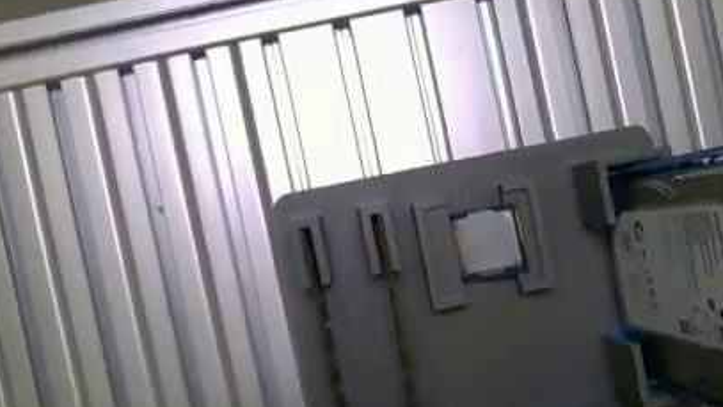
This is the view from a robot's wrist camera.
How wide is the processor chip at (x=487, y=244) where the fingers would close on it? About 3.1 centimetres.
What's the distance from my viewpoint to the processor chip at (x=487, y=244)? About 36.6 centimetres.
